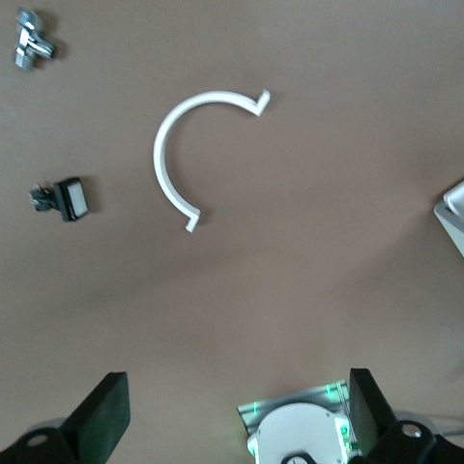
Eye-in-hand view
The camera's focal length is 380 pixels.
| fingertip offset to the white C-shaped clip at (239, 101) | 0.02 metres left, 0.19 metres up, 0.29 metres forward |
